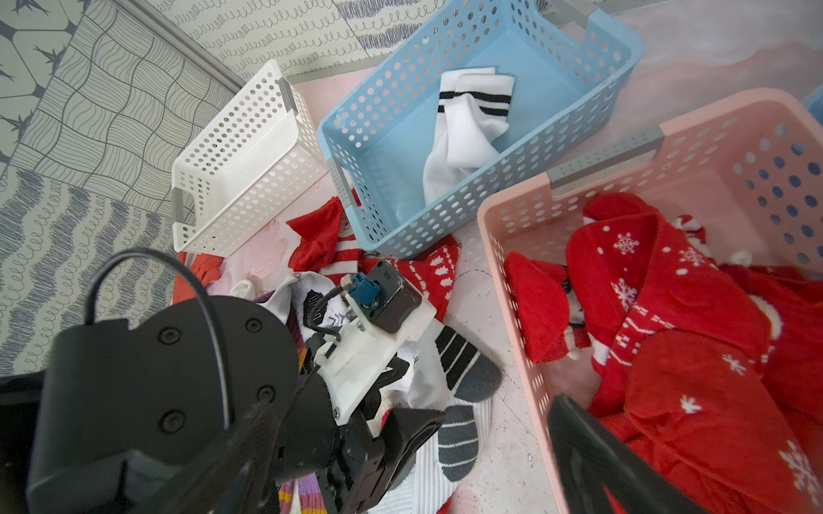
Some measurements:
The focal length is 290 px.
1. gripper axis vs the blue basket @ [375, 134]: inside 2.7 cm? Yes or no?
no
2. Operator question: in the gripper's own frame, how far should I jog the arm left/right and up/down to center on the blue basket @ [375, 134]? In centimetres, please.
left: 5.1 / up: 4.1
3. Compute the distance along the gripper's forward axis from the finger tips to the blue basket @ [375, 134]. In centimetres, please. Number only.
39.4
